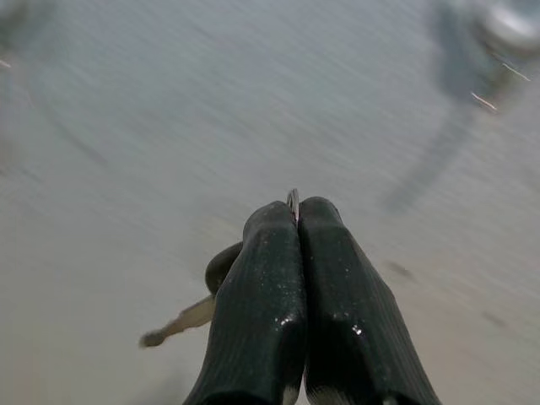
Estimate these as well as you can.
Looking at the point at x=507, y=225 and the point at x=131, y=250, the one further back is the point at x=131, y=250.
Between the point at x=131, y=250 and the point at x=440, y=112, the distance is 8.7 inches.
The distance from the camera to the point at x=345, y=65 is 6.8 inches.
